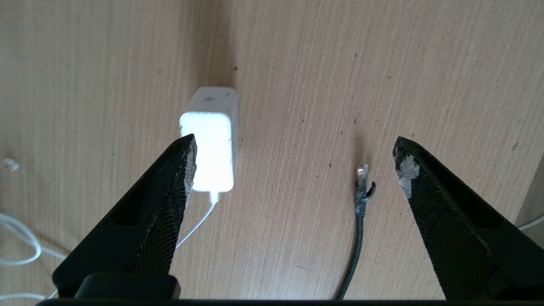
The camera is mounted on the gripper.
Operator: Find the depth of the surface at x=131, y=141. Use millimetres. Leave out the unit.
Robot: 197
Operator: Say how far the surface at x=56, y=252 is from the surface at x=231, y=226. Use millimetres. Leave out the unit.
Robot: 139
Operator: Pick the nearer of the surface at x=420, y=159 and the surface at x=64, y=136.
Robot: surface at x=420, y=159
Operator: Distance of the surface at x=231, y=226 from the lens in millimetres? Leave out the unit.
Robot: 215
